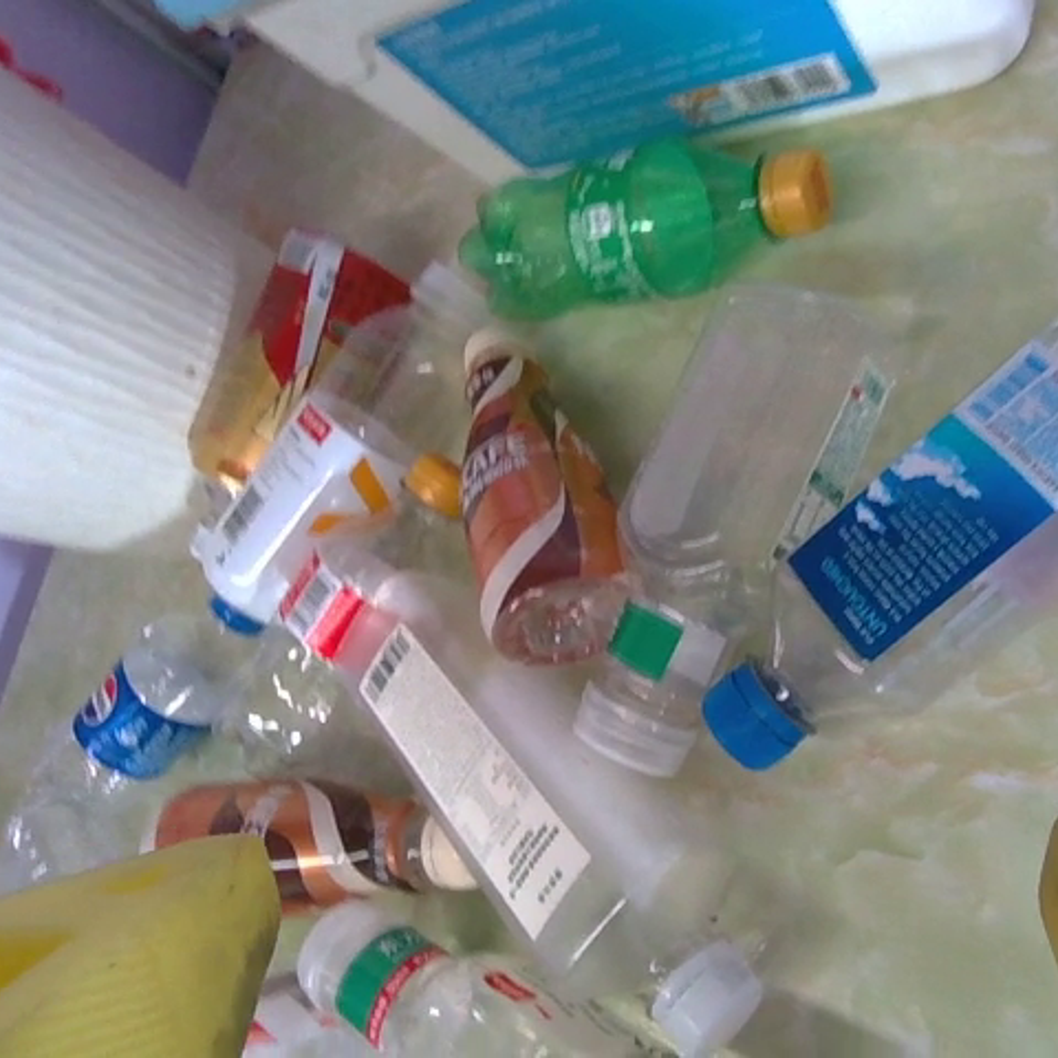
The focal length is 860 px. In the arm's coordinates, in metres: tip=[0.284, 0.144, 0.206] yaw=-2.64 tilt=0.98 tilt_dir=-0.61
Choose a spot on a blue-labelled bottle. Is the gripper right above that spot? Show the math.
Blue-labelled bottle: at (988, 519)
Going straight down, the gripper lands at: (1037, 872)
Offset right in the picture ≈ 0.015 m (measured parallel to the ground, though from here the point appears left of the landing spot)
Offset up in the picture ≈ 0.084 m
Picture right, in the arm's axes = (cos(yaw), sin(yaw)) = (cos(-2.64), sin(-2.64)) = (-0.877, -0.481)
Picture up, in the arm's axes = (-sin(yaw), cos(yaw)) = (0.481, -0.877)
Move = offset right · picture right + offset up · picture up = 0.015 · (-0.877, -0.481) + 0.084 · (0.481, -0.877) = (0.027, -0.081) m
Target = tip + move = (0.284, 0.144) + (0.027, -0.081) = (0.311, 0.063) m
Distance to move = √(0.027² + (-0.081)²) = 0.085 m
Lined up (within 0.02 m)? 0.085 ≥ 0.02, so no
